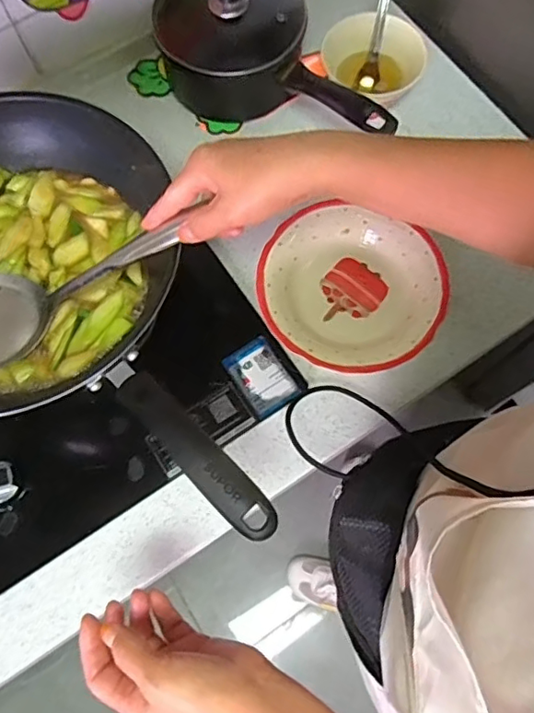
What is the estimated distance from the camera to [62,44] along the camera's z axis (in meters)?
0.690

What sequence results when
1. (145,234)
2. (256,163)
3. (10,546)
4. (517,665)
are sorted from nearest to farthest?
(517,665), (256,163), (145,234), (10,546)

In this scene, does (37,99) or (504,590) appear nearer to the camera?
(504,590)

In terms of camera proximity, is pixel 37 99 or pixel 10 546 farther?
pixel 10 546

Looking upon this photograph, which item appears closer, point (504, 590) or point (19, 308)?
point (504, 590)

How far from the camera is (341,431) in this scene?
0.608 meters

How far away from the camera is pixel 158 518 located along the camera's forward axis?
57.9 centimetres

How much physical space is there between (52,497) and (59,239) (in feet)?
1.125

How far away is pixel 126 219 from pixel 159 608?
0.378 m

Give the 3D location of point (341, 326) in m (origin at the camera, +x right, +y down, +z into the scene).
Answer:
(0.085, -0.034, 0.635)

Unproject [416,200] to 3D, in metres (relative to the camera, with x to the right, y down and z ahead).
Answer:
(0.099, -0.103, 0.369)

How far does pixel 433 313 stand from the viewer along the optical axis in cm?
60.9

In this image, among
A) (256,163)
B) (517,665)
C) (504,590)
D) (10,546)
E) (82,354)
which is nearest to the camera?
(517,665)

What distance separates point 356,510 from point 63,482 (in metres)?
0.428

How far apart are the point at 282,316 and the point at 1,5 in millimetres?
464

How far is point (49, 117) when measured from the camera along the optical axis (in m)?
0.567

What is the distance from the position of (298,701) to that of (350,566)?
0.153 metres

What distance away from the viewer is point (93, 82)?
29.21 inches

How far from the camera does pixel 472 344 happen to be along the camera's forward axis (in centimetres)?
63.4

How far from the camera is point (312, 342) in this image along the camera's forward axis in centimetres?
60.6

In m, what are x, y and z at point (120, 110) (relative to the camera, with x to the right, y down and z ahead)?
(-0.192, -0.321, 0.725)

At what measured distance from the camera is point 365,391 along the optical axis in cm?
61.7

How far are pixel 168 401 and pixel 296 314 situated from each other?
0.764 ft
